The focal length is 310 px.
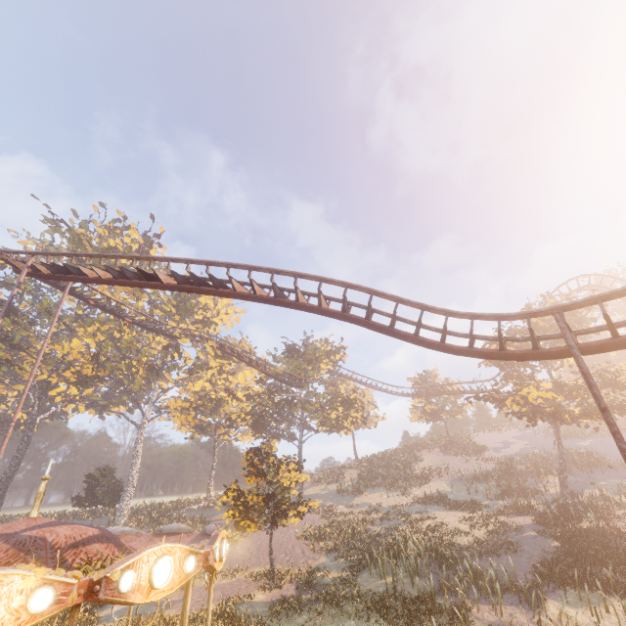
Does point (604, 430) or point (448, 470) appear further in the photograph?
point (604, 430)

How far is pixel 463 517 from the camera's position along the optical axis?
25.1m

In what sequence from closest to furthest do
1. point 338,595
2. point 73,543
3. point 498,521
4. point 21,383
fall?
point 73,543 < point 338,595 < point 498,521 < point 21,383

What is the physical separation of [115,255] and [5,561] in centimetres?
1138

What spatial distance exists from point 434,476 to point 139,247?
52.7m

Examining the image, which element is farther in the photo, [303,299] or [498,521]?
[498,521]

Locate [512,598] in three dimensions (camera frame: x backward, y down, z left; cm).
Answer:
(-1357, 1236, -863)

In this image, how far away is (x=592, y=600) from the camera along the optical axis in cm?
1293

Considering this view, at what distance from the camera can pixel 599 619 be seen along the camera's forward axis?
1191 centimetres

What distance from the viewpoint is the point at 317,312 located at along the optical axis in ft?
39.0

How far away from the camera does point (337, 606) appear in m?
14.0

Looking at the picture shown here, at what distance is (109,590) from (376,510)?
30.8 meters

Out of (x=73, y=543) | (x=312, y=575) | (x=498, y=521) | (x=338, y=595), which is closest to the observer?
(x=73, y=543)

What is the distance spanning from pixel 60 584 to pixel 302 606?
14667 millimetres

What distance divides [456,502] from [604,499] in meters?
10.7

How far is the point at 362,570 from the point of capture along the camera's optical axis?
17984 millimetres

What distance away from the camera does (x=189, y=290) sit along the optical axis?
13344mm

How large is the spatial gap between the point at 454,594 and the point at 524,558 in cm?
581

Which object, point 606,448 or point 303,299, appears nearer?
point 303,299

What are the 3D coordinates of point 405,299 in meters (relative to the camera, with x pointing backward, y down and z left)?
(-10.32, -0.44, -3.05)

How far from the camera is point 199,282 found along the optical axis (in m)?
13.2

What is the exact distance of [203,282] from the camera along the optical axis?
1355cm

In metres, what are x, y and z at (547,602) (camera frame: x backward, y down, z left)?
(-13.16, 12.16, -9.85)
